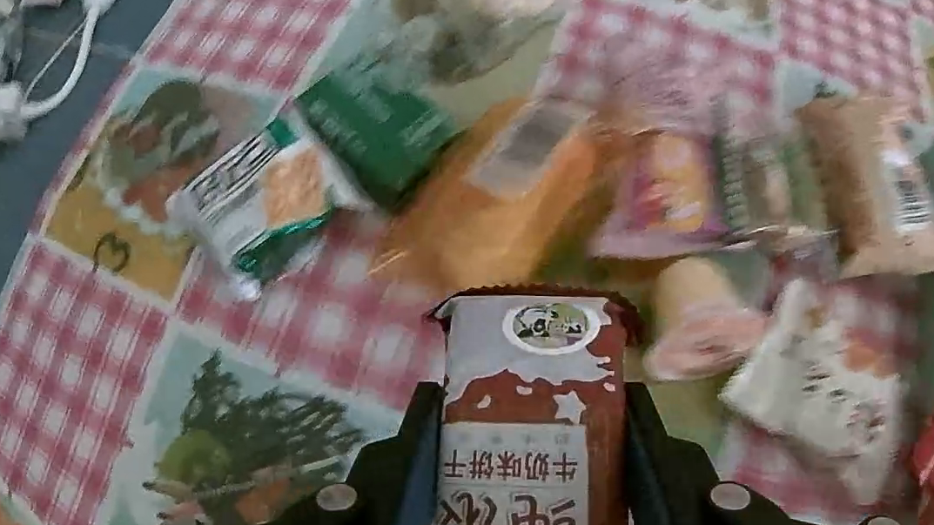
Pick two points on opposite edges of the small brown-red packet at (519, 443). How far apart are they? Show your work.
True size ~ 3.5 cm
Endpoints: (440, 443), (624, 443)
Size in the image = 624 - 440 = 184 px
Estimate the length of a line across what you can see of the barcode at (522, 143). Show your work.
True size ~ 2.0 cm
Endpoints: (505, 130), (547, 162)
Size in the image = sqrt((547 - 505)**2 + (162 - 130)**2) = 53 px
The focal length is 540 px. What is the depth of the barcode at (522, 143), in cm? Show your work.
Depth = focal length * true size / size in the image = 540 * 2.0 / 53 = 20.4 cm
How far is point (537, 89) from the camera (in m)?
0.254
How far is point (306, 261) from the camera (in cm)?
21.4
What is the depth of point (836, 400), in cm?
18.7
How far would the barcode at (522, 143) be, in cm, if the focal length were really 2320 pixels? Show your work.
Depth = focal length * true size / size in the image = 2320 * 2.0 / 53 = 87.5 cm
